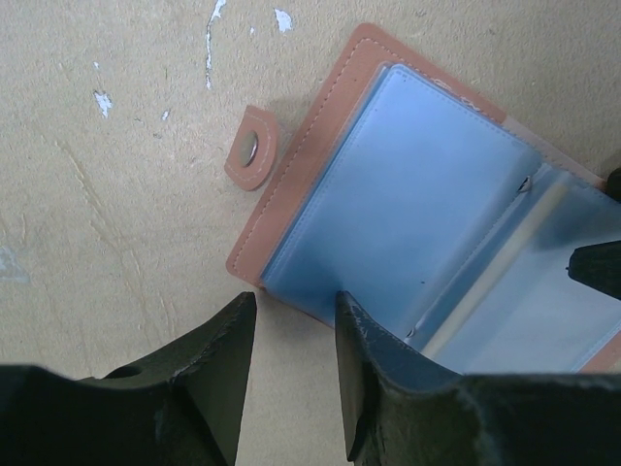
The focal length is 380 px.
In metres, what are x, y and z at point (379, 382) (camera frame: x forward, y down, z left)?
(0.062, 0.024, -0.011)

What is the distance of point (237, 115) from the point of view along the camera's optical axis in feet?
0.444

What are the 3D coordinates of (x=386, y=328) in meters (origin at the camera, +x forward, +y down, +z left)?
(0.152, 0.037, -0.029)

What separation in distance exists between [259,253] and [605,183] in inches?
5.21

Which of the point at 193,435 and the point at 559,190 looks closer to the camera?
the point at 193,435

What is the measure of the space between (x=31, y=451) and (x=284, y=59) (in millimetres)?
125

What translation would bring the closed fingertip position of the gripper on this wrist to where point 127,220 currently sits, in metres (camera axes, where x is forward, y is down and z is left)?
(0.002, -0.031, 0.067)

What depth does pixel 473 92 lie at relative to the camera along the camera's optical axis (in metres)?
0.130

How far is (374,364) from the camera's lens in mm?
77

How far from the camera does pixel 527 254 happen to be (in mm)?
137

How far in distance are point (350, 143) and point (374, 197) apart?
21 mm

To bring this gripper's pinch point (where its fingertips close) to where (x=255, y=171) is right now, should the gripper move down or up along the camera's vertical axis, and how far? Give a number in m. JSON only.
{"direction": "up", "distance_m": 0.047}

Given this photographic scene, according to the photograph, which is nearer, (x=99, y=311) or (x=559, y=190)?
(x=559, y=190)

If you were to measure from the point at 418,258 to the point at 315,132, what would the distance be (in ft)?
0.196

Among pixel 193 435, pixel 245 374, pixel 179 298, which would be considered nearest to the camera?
pixel 193 435

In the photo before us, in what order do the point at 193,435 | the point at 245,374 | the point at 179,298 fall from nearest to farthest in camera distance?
the point at 193,435 < the point at 245,374 < the point at 179,298

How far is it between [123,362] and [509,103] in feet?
0.633

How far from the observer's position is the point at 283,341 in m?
0.166

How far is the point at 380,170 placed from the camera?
13.1 cm

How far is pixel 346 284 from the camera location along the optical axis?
14.7 centimetres

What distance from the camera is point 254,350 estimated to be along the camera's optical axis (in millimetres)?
168

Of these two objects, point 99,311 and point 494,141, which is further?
point 99,311

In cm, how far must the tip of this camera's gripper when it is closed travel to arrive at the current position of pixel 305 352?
3.3

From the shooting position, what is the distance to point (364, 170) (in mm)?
131

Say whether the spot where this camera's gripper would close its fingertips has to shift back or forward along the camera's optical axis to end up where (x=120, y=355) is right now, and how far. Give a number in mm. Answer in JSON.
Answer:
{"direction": "forward", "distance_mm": 24}

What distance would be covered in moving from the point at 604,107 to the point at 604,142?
12mm

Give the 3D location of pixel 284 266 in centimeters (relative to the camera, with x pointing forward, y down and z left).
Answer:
(14.7, 1.2, 1.2)
